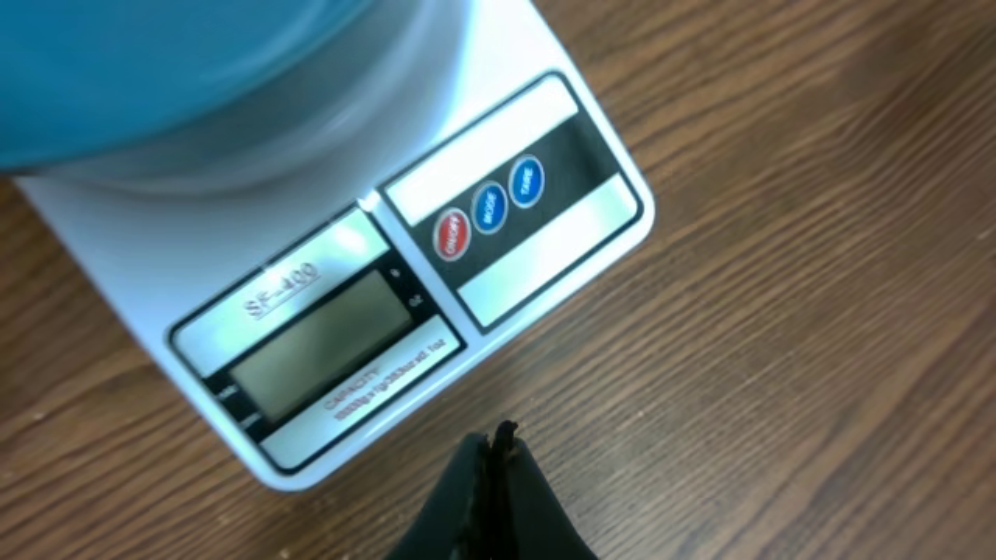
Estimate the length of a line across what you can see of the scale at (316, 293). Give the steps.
Actual size: about 15.1 cm
Edges: (145, 349), (558, 41)
Size in pixels = sqrt((558 - 145)^2 + (349 - 41)^2) = 515 px
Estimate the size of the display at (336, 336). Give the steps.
Actual size: about 5.0 cm
Edges: (253, 397), (394, 296)
Size in pixels = sqrt((394 - 253)^2 + (397 - 296)^2) = 173 px
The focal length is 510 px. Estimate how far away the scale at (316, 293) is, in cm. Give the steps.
Distance = focal length * actual size / size in pixels = 510 * 15.1 / 515 = 15.0 cm
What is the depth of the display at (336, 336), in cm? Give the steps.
Distance = focal length * actual size / size in pixels = 510 * 5.0 / 173 = 14.7 cm
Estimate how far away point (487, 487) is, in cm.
7.7
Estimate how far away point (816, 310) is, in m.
0.190
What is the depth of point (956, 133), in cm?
20.0
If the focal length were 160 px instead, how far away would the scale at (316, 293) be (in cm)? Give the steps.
Distance = focal length * actual size / size in pixels = 160 * 15.1 / 515 = 4.7 cm
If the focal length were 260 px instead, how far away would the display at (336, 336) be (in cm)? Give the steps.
Distance = focal length * actual size / size in pixels = 260 * 5.0 / 173 = 7.5 cm
